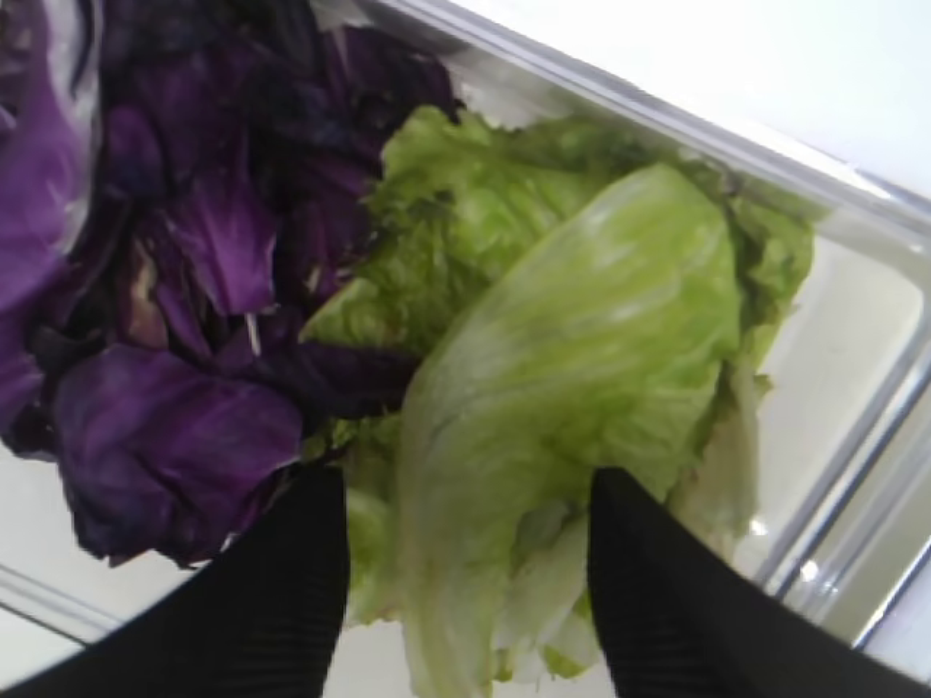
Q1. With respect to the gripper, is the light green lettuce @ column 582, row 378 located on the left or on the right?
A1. Should be right.

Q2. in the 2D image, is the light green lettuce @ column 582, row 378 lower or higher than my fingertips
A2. The light green lettuce @ column 582, row 378 is higher in the 2D image.

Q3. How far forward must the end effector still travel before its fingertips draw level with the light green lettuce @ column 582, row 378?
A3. Around 0.4 inches forward.

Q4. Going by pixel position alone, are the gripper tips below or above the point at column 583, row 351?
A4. The gripper tips appear below the point at column 583, row 351 in the photo.

